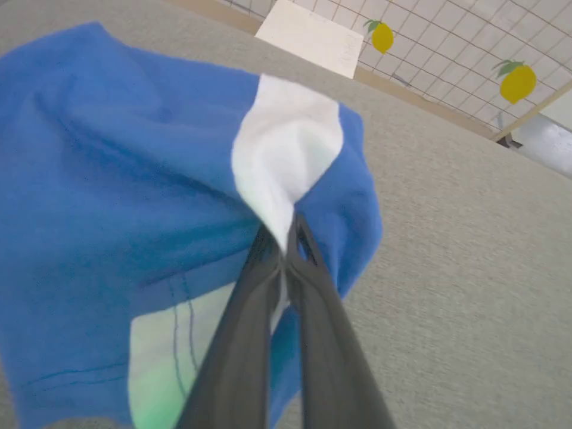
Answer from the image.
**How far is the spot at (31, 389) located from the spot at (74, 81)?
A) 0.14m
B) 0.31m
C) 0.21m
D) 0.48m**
A

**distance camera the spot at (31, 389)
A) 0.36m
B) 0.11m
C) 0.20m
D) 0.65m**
B

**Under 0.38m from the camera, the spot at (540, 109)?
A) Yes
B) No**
B

